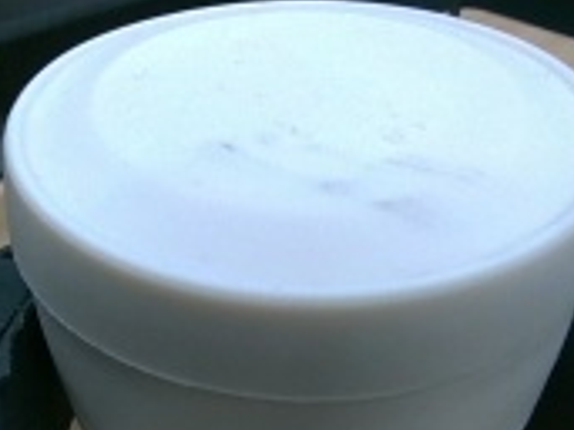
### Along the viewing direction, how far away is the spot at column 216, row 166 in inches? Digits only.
3

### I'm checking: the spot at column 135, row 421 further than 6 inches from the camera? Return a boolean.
false

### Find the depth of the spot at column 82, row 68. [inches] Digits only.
3

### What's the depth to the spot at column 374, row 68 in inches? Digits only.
3

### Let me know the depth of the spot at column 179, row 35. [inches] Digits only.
3

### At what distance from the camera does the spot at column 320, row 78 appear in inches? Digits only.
3

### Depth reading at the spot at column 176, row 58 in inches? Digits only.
3

